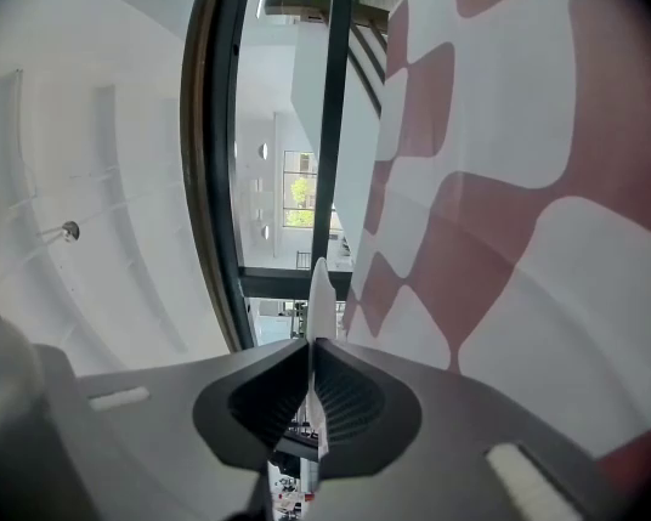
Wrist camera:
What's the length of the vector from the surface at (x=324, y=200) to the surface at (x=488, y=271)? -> 293 mm.
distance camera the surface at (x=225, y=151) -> 261 mm.
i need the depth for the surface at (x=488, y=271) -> 72 mm.
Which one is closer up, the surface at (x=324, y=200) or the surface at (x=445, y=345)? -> The surface at (x=445, y=345).
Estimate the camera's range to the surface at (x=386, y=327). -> 177 mm.
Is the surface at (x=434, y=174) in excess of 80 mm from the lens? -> Yep.
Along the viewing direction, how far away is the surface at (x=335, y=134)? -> 271 mm.
